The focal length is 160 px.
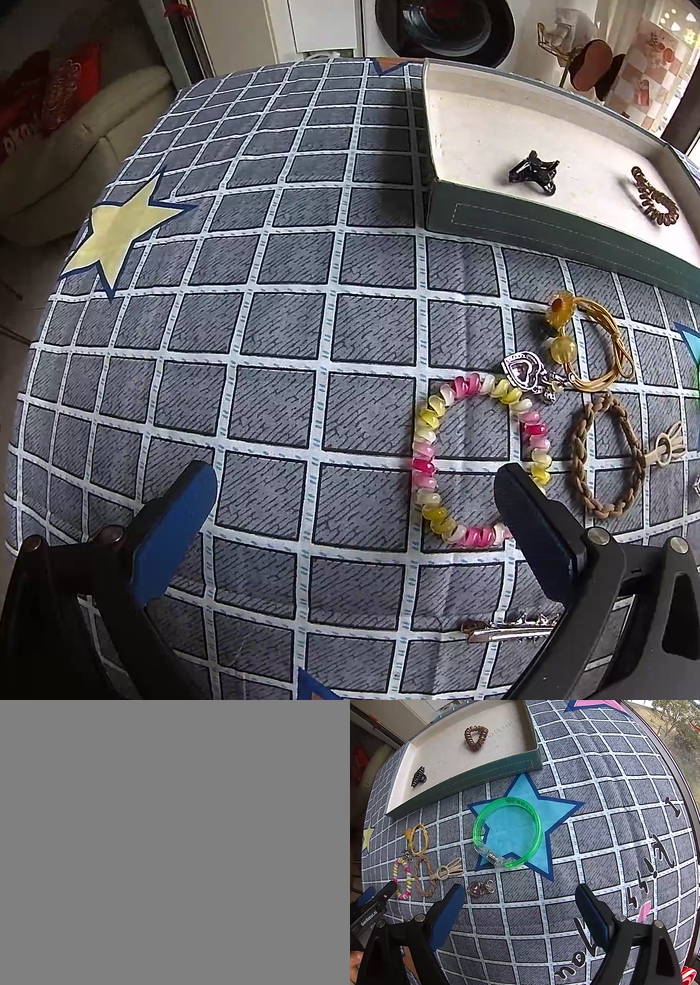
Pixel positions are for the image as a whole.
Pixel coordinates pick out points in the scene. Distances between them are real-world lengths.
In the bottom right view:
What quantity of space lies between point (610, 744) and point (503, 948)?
0.297 meters

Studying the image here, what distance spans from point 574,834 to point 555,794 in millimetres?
48

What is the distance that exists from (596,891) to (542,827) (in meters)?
0.088

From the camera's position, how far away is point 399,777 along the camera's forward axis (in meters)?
0.232

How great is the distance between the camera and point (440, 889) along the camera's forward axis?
0.180 meters

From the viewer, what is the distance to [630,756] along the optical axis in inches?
5.87

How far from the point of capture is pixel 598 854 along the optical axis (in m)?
0.144

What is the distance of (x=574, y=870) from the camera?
14.7 cm

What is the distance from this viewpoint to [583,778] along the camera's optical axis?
0.525 feet

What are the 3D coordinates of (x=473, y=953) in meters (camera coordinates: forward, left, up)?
(0.154, 0.065, -0.143)

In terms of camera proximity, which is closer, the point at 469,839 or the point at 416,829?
the point at 469,839

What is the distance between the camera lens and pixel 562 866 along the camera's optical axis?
150 millimetres

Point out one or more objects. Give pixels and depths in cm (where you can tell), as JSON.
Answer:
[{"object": "green bangle", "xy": [508, 833]}, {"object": "shallow green box", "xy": [473, 778], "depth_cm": 17.2}, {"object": "beige ring clip", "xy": [448, 870]}, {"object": "pink-yellow coil bracelet", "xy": [403, 878]}, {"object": "braided brown bracelet", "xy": [424, 877]}, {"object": "gold cord bracelet", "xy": [417, 839]}]

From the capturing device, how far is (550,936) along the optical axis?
0.459ft

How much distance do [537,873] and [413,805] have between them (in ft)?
0.711

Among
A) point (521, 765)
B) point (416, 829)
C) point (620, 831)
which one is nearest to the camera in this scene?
point (620, 831)

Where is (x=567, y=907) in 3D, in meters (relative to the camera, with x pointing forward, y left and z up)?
(0.142, -0.043, -0.065)

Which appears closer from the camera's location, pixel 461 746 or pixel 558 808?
pixel 558 808
